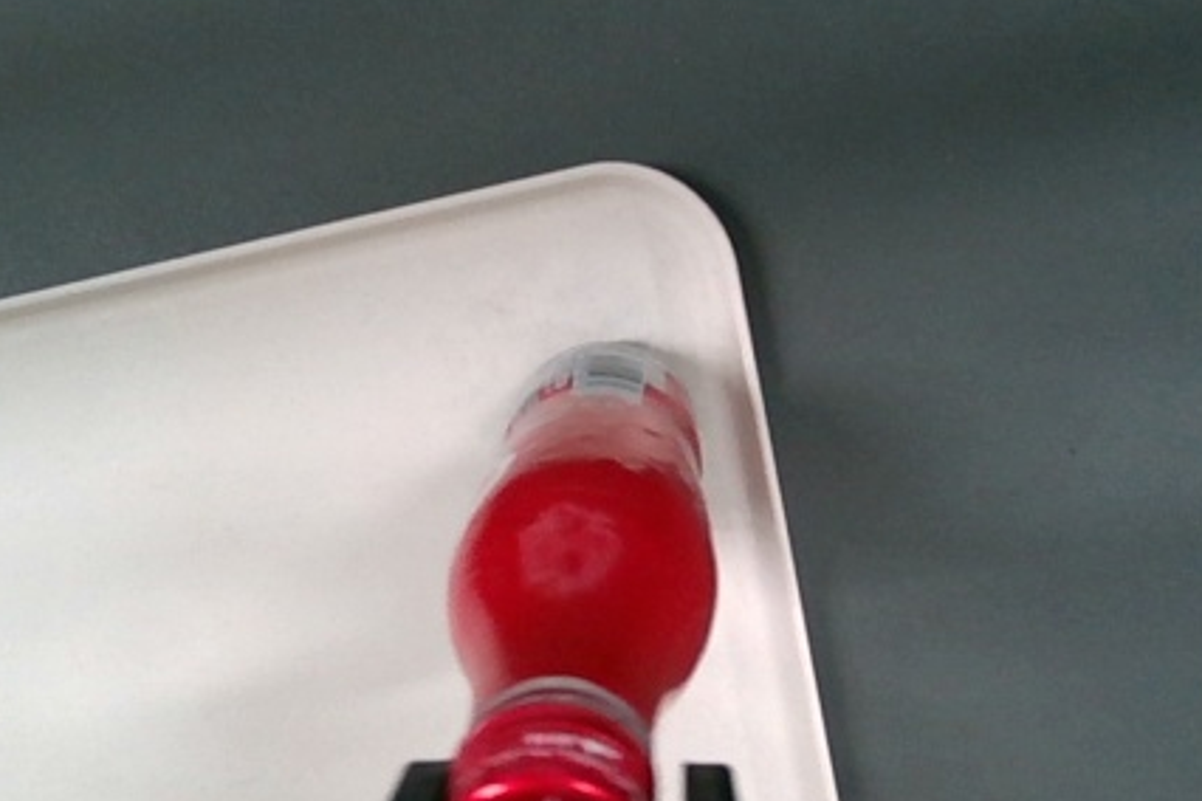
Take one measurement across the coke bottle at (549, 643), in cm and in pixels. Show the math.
Real span ≈ 4.3 cm
Opposite edges: (456, 641), (705, 647)
Apparent span = √((705 - 456)² + (647 - 641)²) = 249 px
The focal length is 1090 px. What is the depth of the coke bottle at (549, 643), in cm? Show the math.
Distance = focal length × real span / apparent span = 1090 × 4.3 / 249 = 18.8 cm
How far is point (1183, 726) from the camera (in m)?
0.314
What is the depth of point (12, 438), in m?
0.329
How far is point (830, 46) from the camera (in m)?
0.291
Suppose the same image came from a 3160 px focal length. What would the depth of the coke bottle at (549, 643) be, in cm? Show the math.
Distance = focal length × real span / apparent span = 3160 × 4.3 / 249 = 54.6 cm
